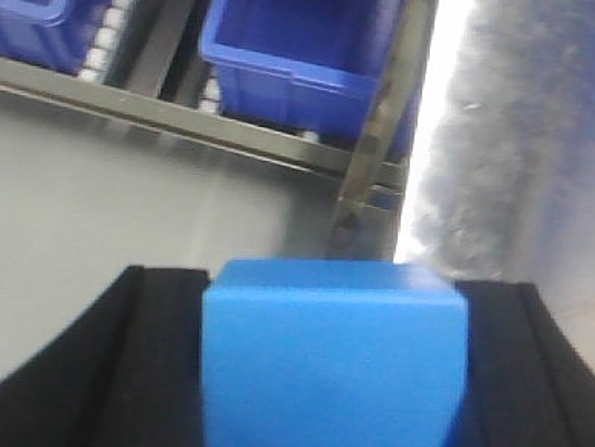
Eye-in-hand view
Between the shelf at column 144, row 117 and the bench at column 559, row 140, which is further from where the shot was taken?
shelf

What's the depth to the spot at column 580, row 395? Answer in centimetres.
9.1

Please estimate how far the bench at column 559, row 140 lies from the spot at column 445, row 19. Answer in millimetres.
86

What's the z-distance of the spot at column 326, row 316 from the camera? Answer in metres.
0.093

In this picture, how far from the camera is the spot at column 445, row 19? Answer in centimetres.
38.0

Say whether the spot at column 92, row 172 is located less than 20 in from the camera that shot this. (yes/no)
no

